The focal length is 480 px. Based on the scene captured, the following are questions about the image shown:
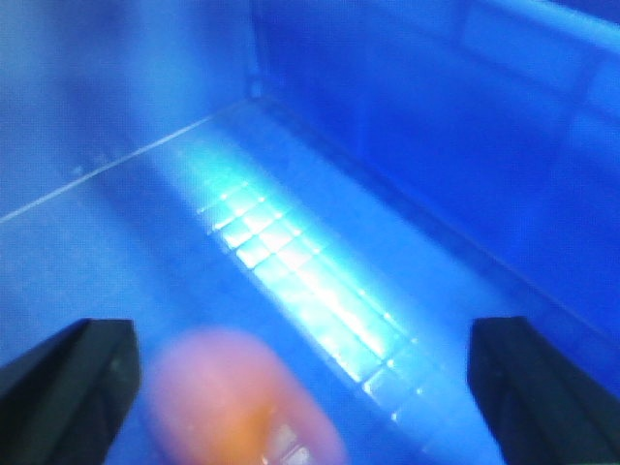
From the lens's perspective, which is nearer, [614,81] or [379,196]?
[614,81]

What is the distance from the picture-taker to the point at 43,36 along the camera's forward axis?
0.290 m

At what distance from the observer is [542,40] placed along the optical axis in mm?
214

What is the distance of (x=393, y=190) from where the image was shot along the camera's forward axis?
13.59 inches

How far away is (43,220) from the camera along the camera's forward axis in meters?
0.340

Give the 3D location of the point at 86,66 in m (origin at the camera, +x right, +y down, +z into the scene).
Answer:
(-0.136, -0.093, 0.318)

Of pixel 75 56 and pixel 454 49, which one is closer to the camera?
pixel 454 49

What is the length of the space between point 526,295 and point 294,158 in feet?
0.642

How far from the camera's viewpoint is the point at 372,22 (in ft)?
0.936

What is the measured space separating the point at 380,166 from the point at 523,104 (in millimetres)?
124

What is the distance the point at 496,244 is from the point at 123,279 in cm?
23.7

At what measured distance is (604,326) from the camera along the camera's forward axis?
277 mm

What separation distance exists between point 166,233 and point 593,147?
25.7cm

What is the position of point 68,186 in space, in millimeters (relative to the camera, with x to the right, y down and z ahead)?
(-167, -17, 357)

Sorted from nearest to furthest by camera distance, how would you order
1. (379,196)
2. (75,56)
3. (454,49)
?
(454,49)
(75,56)
(379,196)

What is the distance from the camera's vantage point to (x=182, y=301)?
30.3cm

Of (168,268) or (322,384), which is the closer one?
(322,384)

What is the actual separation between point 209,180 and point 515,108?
0.221 m

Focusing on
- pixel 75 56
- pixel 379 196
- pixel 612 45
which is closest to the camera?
pixel 612 45

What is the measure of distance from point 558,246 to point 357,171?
0.501ft

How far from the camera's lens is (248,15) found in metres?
0.361

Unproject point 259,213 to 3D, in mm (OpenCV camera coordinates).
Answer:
(-27, 3, 355)

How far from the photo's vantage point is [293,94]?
379 millimetres
